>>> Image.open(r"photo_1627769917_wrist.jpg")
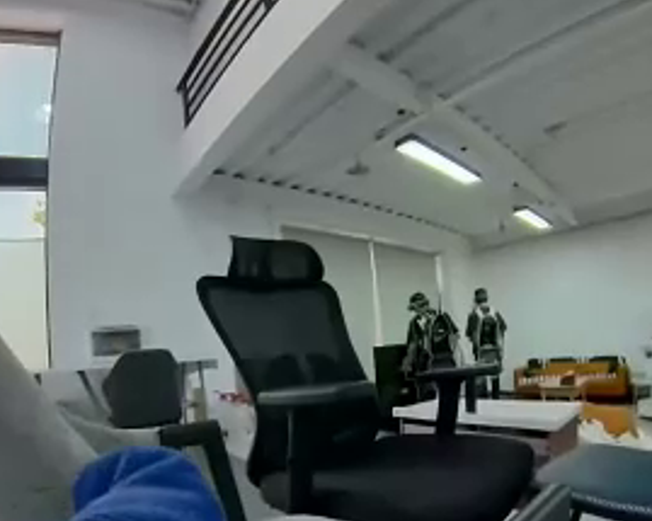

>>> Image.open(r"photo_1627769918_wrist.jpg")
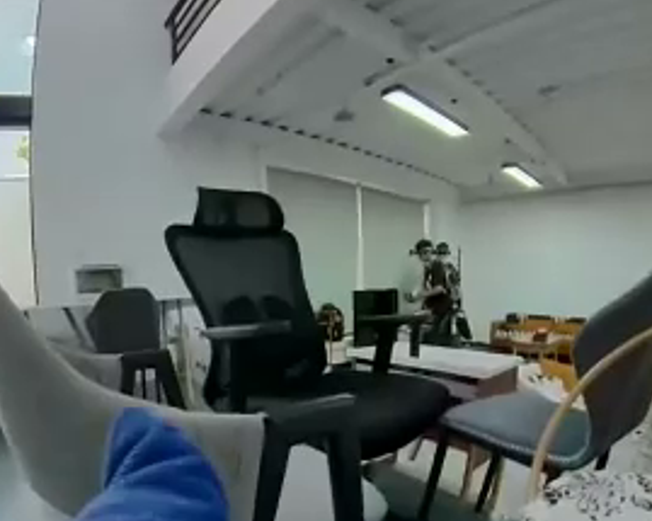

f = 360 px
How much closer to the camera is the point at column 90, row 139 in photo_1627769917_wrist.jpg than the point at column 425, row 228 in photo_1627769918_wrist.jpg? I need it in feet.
10.2 feet
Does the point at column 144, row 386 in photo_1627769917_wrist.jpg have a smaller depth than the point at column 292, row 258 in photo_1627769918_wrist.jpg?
no
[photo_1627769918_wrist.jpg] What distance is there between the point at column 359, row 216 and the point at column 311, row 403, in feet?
around 15.7 feet
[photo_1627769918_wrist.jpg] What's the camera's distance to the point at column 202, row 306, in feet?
around 3.3 feet
